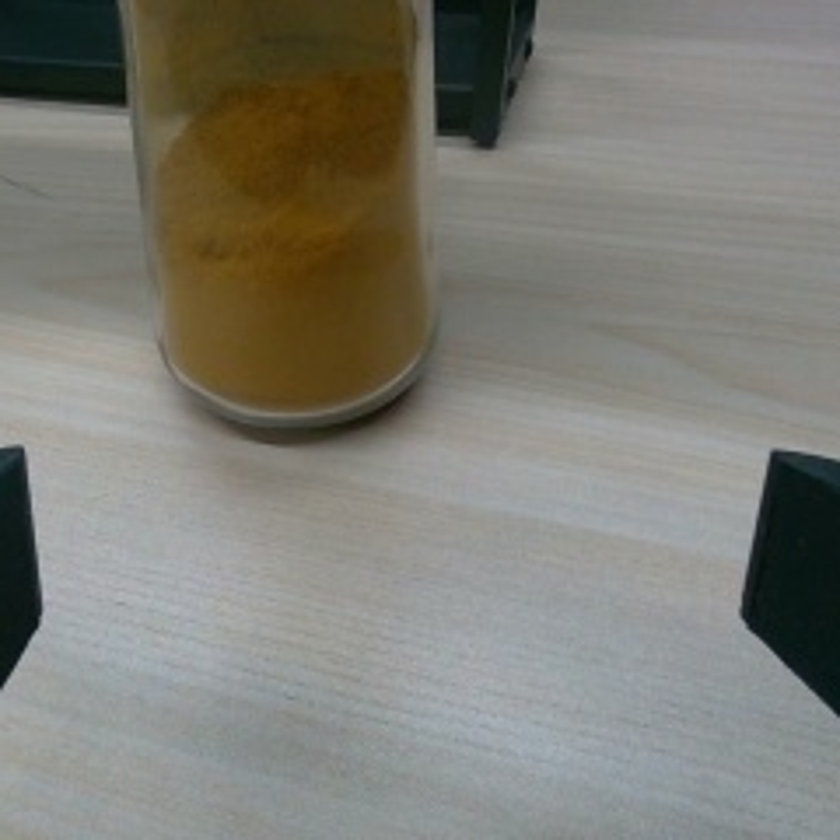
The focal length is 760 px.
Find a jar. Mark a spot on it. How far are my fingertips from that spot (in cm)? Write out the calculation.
Where the fingertips would meet: at (378, 464), depth ≈ 11.2 cm
Jar: at (278, 89), depth ≈ 17.8 cm
Forward = object depth - fingertip depth = 17.8 - 11.2 = 6.6 cm
Right of the fingertips ≈ -1.8 cm
Down from the fingertips ≈ -8.4 cm
Straight-line distance = √(forward² + right² + down²) = √(6.6² + (-1.8)² + (-8.4)²) = 10.8 cm
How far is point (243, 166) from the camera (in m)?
0.189
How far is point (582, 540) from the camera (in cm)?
20.5
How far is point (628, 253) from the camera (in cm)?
31.0
